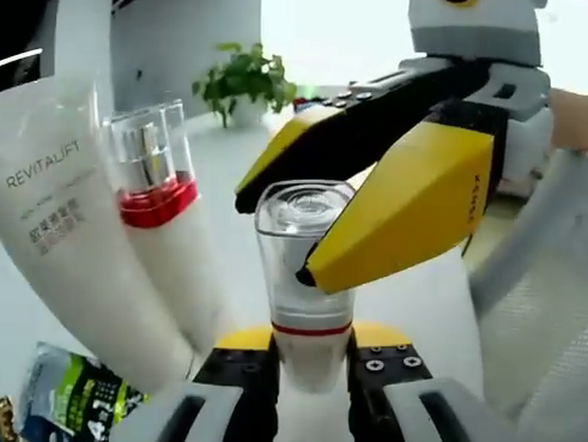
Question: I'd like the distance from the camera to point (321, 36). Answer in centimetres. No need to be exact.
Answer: 181 cm, roughly.

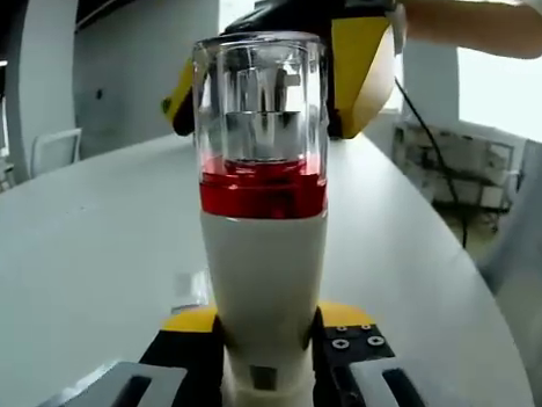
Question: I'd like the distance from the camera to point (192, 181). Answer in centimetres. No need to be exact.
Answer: 49 cm, roughly.

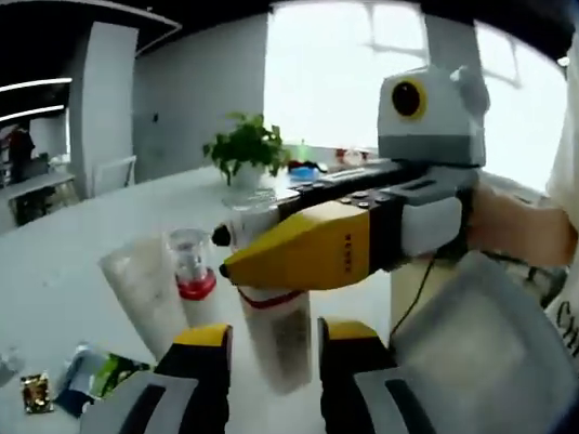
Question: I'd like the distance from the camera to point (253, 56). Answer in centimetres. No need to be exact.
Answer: 217 cm, roughly.

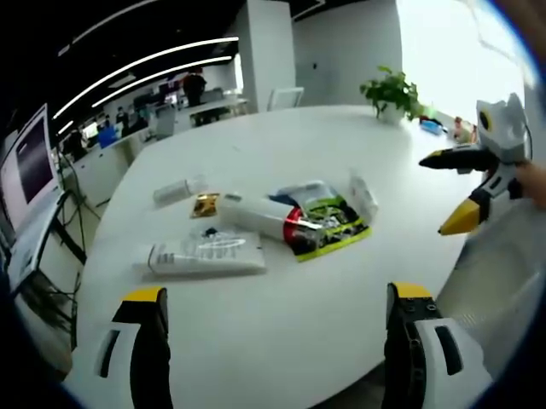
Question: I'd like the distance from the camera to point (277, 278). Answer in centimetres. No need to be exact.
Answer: 20 cm, roughly.

